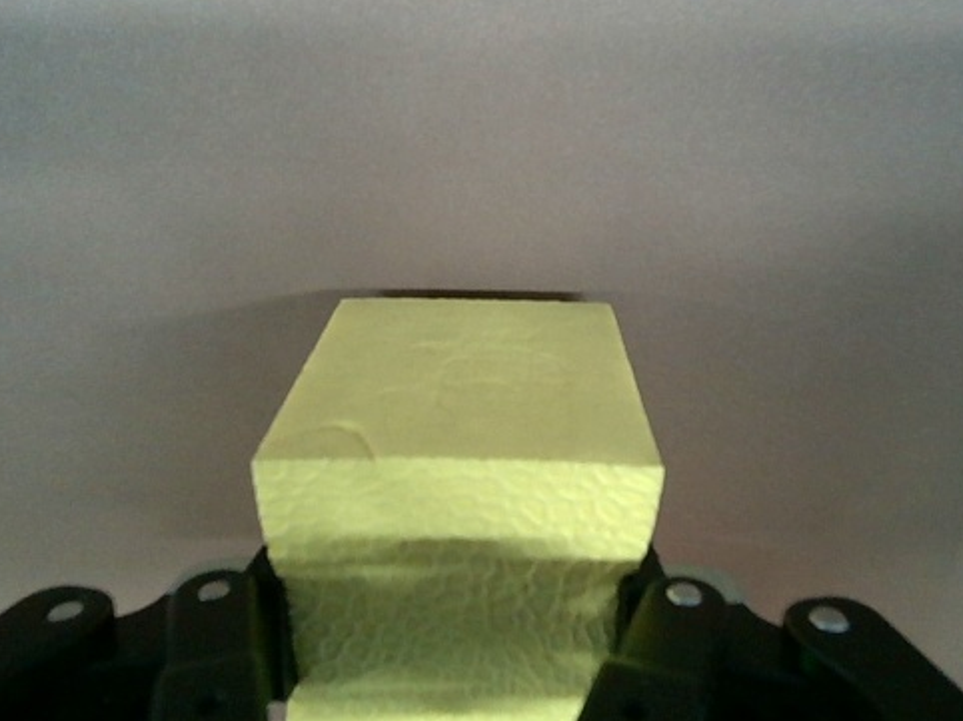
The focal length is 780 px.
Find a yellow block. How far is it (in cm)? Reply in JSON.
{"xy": [460, 470], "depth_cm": 11.1}
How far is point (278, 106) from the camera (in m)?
0.163
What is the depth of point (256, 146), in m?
0.166
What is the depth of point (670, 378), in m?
0.190
